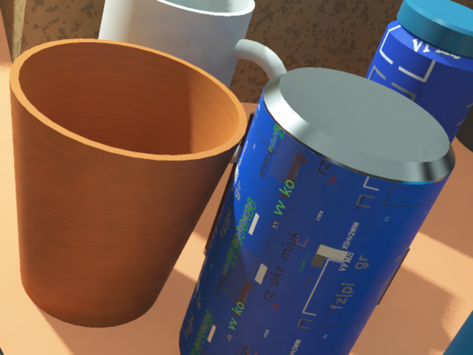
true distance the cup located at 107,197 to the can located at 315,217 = 2.7 inches.
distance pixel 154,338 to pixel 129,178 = 3.5 inches.
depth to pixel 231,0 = 13.8 inches.
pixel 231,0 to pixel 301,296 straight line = 7.8 inches.
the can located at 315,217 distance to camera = 7.6 inches.
